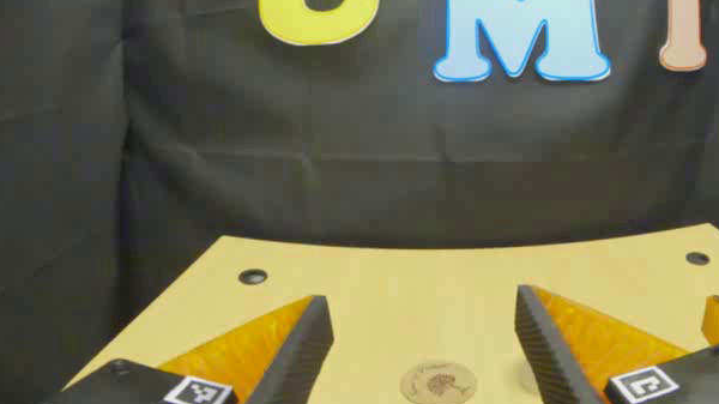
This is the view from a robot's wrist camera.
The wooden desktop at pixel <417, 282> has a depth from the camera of 68.7 centimetres.
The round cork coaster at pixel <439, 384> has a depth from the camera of 45.0 centimetres.
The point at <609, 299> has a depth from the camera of 53.4 centimetres.
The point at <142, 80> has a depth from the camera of 96.0 centimetres.
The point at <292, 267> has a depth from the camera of 74.8 centimetres.
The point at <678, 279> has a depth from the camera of 51.5 centimetres.
